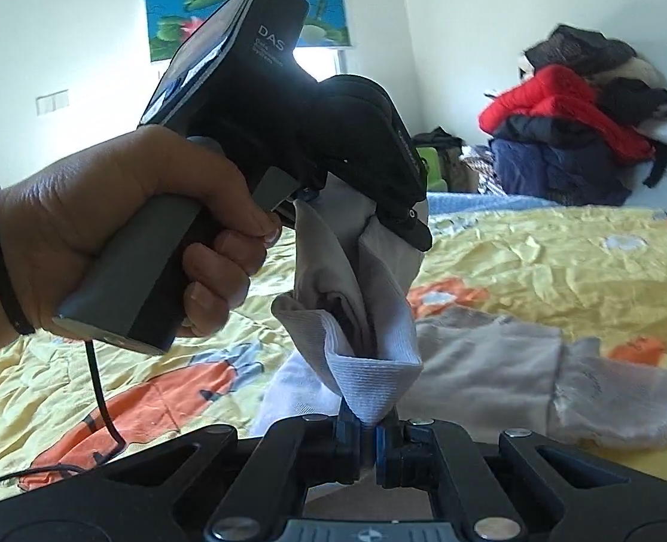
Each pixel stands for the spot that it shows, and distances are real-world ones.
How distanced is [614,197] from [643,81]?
1.968ft

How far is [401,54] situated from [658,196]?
2.056 metres

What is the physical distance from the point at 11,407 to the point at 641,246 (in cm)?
73.4

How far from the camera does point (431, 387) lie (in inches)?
10.46

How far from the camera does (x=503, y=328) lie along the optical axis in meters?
0.324

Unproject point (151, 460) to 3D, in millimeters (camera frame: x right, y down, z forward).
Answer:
(-35, 35, 73)

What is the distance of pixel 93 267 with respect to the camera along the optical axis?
138 mm

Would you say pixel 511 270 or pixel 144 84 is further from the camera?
pixel 144 84

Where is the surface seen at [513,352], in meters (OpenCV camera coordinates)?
(0.122, 0.055, 0.282)

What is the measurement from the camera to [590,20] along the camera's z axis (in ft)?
5.469

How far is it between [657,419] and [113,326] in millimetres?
261

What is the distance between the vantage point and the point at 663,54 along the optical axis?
1.414 meters

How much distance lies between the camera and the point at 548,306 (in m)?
0.362

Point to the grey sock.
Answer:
(368, 367)

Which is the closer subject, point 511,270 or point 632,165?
point 511,270

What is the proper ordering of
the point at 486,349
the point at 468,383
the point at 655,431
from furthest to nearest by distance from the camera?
the point at 486,349 > the point at 468,383 > the point at 655,431

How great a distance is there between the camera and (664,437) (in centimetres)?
17.6

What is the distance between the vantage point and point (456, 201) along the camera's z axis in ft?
2.877
